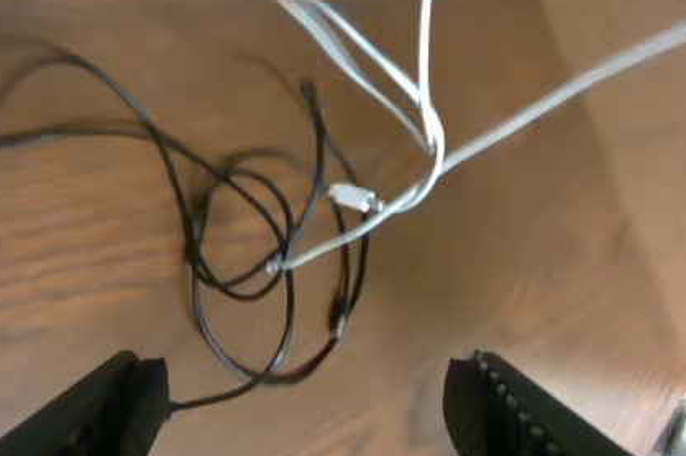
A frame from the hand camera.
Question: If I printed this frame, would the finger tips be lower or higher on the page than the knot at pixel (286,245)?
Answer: lower

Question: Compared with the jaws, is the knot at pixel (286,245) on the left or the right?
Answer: left

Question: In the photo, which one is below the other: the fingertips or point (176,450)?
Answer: point (176,450)

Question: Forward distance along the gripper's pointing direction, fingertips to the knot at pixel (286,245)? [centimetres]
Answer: 32.0 centimeters

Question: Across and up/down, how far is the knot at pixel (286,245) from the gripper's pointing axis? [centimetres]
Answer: 1.8 centimeters to the left, 16.7 centimeters down

